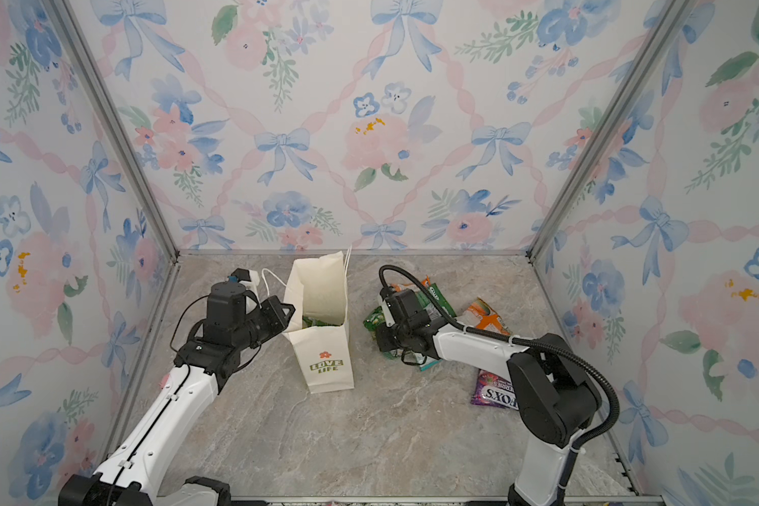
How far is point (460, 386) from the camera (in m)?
0.95
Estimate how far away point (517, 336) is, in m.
0.56
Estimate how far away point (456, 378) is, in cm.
95.8
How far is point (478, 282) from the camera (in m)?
1.16
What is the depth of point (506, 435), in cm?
86.9
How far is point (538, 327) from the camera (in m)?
1.05
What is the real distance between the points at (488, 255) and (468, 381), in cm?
47.2
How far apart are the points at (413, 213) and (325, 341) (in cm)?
58.0
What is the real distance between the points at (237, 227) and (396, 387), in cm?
68.6
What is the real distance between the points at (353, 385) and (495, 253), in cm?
70.1
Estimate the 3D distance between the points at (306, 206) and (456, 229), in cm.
47.9
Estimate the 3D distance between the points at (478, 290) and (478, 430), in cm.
43.7
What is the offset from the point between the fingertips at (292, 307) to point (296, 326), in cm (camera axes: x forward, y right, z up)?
-1.7, 1.0, -3.9
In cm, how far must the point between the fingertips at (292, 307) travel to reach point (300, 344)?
9.5
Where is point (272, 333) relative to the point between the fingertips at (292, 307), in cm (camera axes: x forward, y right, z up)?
-8.8, -2.9, -4.5
